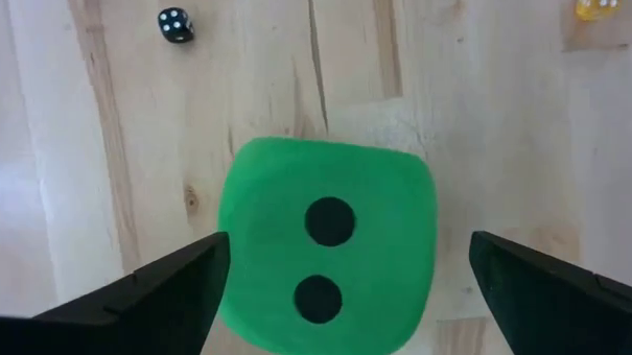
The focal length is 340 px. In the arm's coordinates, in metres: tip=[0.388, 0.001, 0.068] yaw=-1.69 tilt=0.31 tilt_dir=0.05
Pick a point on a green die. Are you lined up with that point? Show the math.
Green die: at (329, 250)
Going straight down, the gripper lands at: (352, 241)
Error right in the picture ~ -0.008 m
Error up in the picture ~ -0.003 m
Picture right, in the arm's axes = (cos(yaw), sin(yaw)) = (cos(-1.69), sin(-1.69)) = (-0.119, -0.993)
Picture up, in the arm's axes = (-sin(yaw), cos(yaw)) = (0.993, -0.119)
Move = error right * picture right + error up * picture up = -0.008 * (-0.119, -0.993) + (-0.003) * (0.993, -0.119) = (-0.002, 0.008) m
Target = tip + move = (0.388, 0.001) + (-0.002, 0.008) = (0.386, 0.009) m
Distance to move = sqrt((-0.002)**2 + 0.008**2) = 0.008 m
Lined up (within 0.02 m)? 0.008 < 0.02, so yes
